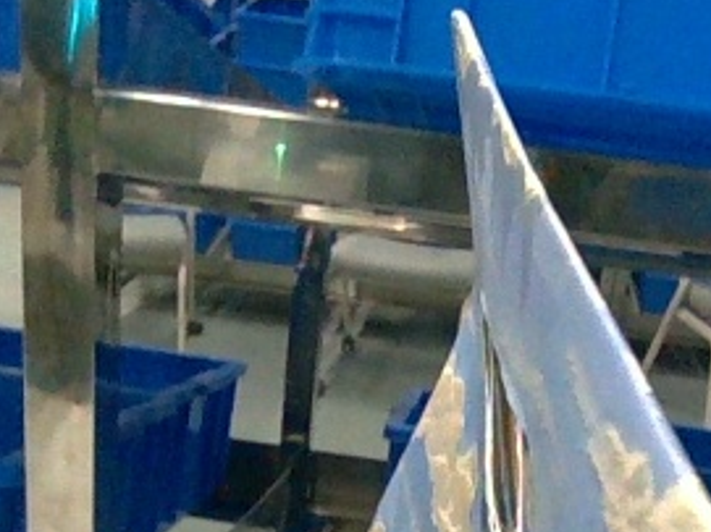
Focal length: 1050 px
I'd like the distance from the camera to pixel (x=371, y=108). Tell me briefly. -> Maybe 52.9 cm.
I'd like the distance from the camera to pixel (x=247, y=475). Tell me briefly. -> Maybe 129.6 cm.
I'd like the distance from the camera to pixel (x=709, y=79). Tell me briefly. -> Maybe 46.8 cm.
I'd like the distance from the camera to pixel (x=101, y=313). Tell me briefly. -> Maybe 54.5 cm.
I'd like the distance from the camera to pixel (x=32, y=465). Tell me briefly. -> Maybe 55.6 cm.
I'd like the distance from the camera to pixel (x=195, y=431). Tell me briefly. -> Maybe 113.5 cm.
In this picture, how far from the camera is pixel (x=308, y=480)? Tell me briefly. -> 132.1 cm.
